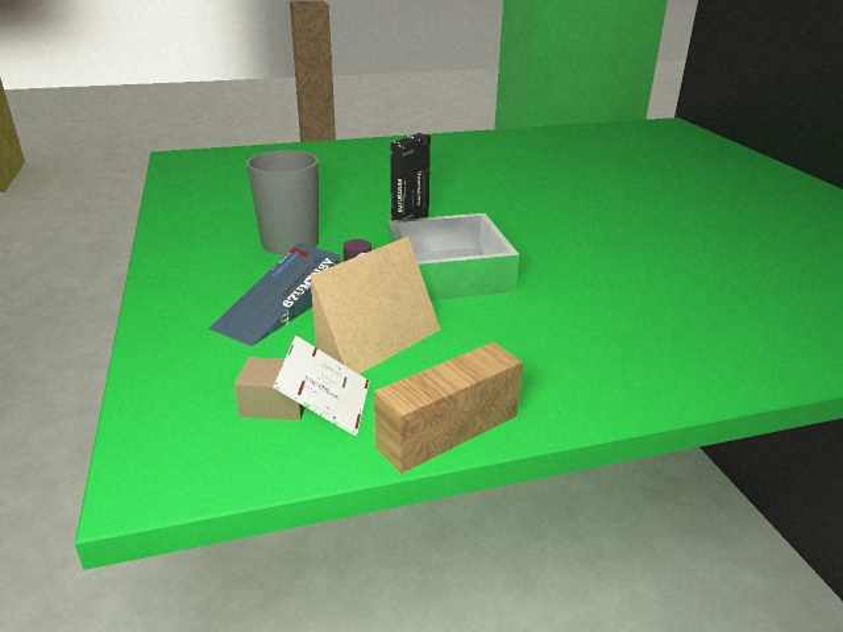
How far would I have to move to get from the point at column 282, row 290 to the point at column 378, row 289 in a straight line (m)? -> 0.127 m
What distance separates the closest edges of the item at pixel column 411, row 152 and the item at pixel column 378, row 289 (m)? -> 0.180 m
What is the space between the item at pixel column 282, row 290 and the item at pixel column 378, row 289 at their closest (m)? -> 0.066 m
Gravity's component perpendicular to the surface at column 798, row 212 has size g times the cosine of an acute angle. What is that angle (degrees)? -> 0°
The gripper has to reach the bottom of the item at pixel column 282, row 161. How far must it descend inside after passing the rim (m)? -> 0.105 m
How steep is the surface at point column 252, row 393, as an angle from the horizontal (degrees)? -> 89°
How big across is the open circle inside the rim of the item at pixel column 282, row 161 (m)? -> 0.079 m
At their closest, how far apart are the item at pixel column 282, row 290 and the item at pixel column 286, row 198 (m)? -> 0.052 m
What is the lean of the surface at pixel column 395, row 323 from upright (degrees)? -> 28°
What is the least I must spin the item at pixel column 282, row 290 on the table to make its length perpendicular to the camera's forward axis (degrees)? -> 58°
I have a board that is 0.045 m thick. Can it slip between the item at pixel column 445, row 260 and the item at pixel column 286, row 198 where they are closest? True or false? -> true
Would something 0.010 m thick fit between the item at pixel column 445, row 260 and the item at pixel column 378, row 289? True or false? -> true
